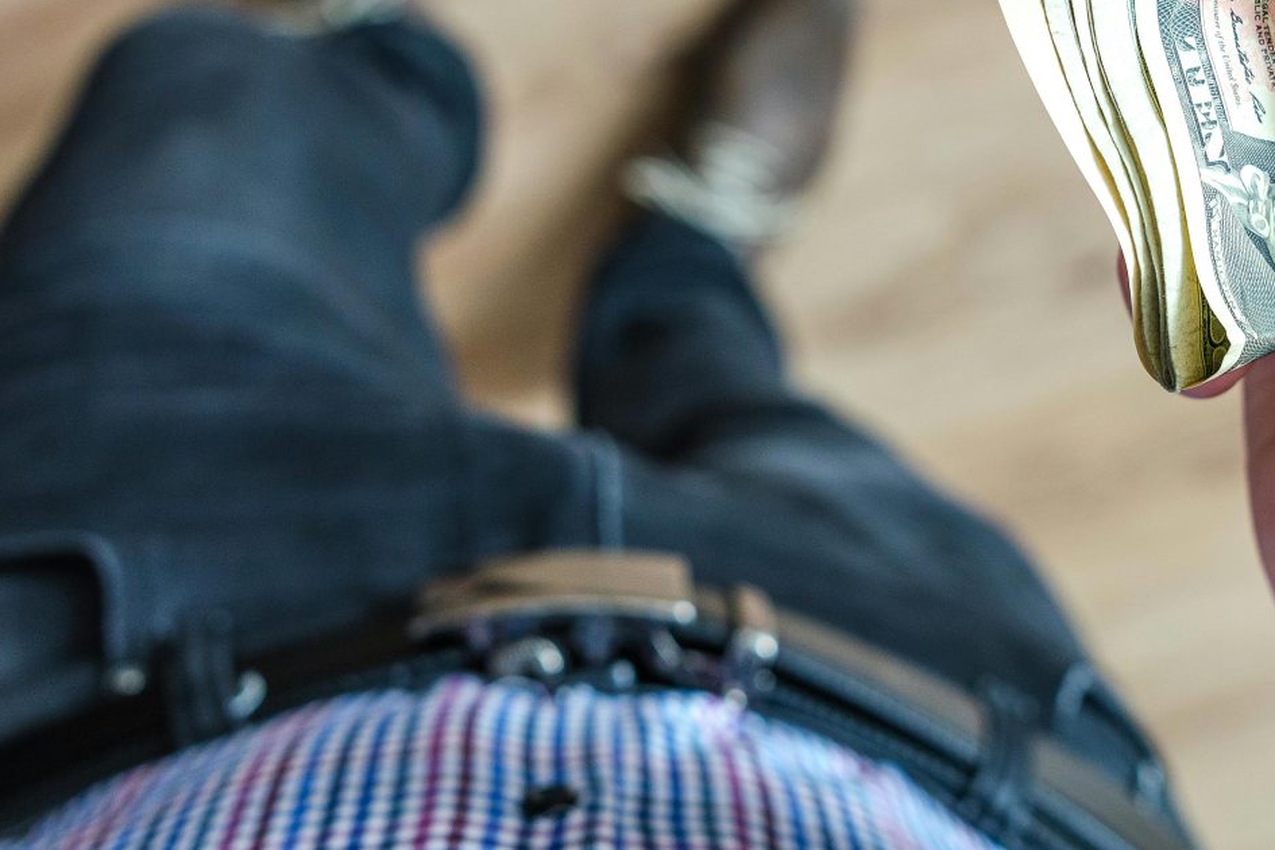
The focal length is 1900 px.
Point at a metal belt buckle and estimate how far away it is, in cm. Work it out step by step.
Pixel: (605, 621)
Edges: (418, 605), (773, 638)
Span in pixels = √((773 - 418)² + (638 - 605)²) = 357 px
Actual span ≈ 7.5 cm
Distance = focal length × actual span / span in pixels = 1900 × 7.5 / 357 = 39.9 cm
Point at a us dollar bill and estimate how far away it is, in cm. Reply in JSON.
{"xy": [1241, 46], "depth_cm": 32.0}
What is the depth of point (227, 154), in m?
0.519
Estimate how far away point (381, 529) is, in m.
0.439
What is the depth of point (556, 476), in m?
0.445
